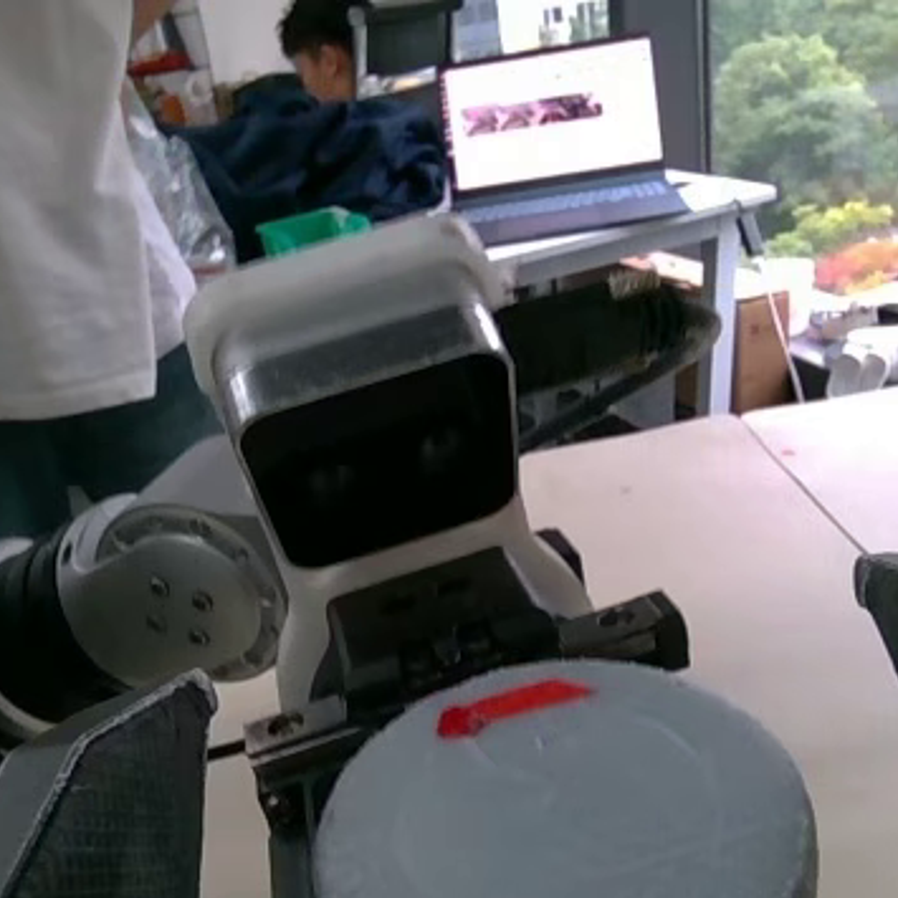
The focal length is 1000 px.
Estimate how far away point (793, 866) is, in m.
0.084
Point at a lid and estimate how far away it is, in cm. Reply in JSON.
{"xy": [567, 858], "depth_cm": 8.4}
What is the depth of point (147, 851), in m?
0.084
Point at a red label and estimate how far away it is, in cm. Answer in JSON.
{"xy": [466, 719], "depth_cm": 10.2}
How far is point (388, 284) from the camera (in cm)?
14.5
